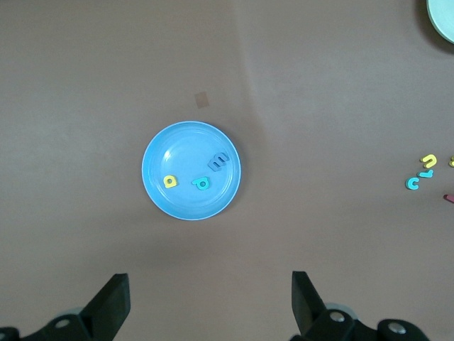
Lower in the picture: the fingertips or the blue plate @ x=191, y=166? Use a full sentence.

In the picture, the fingertips appear lower than the blue plate @ x=191, y=166.

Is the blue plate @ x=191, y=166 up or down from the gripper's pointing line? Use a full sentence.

In gripper coordinates, the vertical direction toward the blue plate @ x=191, y=166 is up.

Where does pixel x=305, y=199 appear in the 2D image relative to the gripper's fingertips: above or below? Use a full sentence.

Pixel x=305, y=199 appears above the gripper's fingertips in the 2D image.

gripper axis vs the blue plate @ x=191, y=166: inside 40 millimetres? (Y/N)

N

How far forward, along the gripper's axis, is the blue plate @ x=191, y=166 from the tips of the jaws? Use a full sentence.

Along the tool axis, the blue plate @ x=191, y=166 sits beyond the tool tip by 40.7 centimetres.

